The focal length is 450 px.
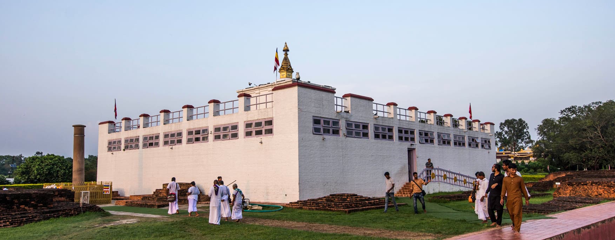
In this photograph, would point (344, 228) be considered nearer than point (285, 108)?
Yes

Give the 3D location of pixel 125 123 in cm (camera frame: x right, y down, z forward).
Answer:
(-1333, 26, 3249)

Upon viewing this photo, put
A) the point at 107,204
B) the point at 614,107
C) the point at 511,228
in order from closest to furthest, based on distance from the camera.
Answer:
the point at 511,228 → the point at 107,204 → the point at 614,107

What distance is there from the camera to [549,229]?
10.6 meters

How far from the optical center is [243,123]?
2399 centimetres

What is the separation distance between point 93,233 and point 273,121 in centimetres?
1130

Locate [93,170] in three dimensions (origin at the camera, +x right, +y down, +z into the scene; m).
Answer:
(-24.29, 5.71, 50.34)

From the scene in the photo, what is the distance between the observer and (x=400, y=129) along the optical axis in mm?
27692

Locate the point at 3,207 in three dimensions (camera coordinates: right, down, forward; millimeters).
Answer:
(-11194, 3227, 16263)

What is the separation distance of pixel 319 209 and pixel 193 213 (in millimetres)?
5198

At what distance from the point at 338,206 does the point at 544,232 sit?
29.9ft

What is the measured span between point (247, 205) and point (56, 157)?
31875mm

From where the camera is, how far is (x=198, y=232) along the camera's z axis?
1272cm

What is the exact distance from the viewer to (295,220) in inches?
601

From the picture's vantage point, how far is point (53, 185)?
30446mm

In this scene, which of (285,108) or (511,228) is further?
(285,108)

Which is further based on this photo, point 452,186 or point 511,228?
point 452,186

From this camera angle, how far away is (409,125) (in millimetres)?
28523

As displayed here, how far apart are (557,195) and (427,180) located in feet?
25.6

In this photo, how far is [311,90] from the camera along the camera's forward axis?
22.3 m

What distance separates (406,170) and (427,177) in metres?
2.15

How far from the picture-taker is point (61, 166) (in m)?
42.7

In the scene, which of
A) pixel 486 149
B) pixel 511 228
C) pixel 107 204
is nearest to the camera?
pixel 511 228
